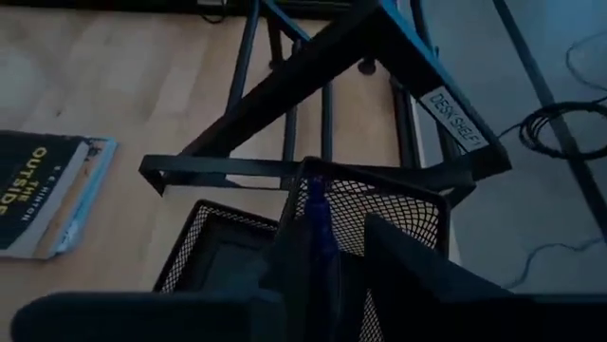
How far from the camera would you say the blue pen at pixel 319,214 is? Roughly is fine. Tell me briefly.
About 0.10 m.
